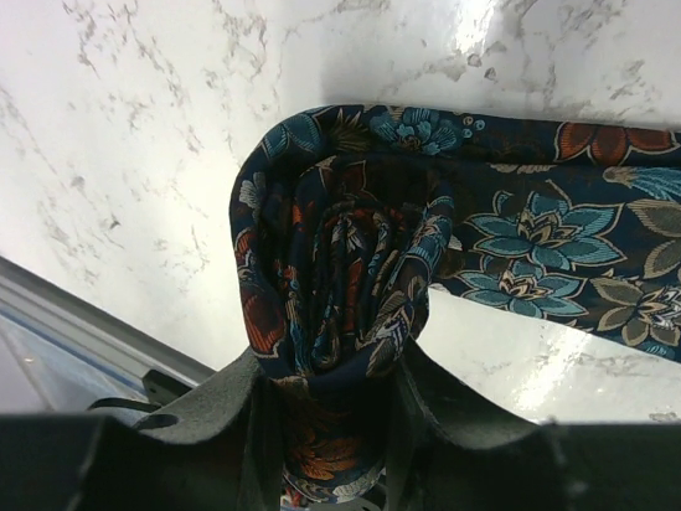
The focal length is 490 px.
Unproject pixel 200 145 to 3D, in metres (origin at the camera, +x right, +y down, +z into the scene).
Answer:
(-0.056, -0.044, 0.197)

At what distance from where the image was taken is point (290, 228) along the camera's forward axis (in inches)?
5.13

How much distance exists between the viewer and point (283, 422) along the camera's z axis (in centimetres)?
10.2

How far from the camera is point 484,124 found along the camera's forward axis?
13.6 cm

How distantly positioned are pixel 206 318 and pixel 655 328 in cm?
22.1

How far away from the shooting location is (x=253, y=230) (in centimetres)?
11.9

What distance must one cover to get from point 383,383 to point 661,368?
0.12m

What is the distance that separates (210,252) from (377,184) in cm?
12.2

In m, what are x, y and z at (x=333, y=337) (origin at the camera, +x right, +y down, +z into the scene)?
(-0.002, 0.019, 0.114)

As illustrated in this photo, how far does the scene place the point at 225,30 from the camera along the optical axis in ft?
0.52

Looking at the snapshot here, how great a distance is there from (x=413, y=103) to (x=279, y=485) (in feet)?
0.36

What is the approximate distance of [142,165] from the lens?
0.727 ft

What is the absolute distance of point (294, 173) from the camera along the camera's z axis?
5.59 inches

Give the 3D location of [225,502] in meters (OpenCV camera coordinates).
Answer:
(-0.014, 0.029, 0.056)

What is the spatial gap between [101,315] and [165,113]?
0.718ft

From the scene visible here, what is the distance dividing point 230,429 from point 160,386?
31.9 cm

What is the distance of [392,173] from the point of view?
0.14m

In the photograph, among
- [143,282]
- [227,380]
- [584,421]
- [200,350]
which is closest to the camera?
[227,380]

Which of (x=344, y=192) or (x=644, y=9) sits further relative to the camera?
(x=344, y=192)

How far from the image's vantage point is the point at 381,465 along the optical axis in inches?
4.59

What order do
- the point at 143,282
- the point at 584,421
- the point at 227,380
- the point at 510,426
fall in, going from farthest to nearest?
the point at 143,282, the point at 584,421, the point at 227,380, the point at 510,426

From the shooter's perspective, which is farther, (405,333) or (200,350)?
(200,350)

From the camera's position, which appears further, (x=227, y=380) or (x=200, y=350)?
(x=200, y=350)
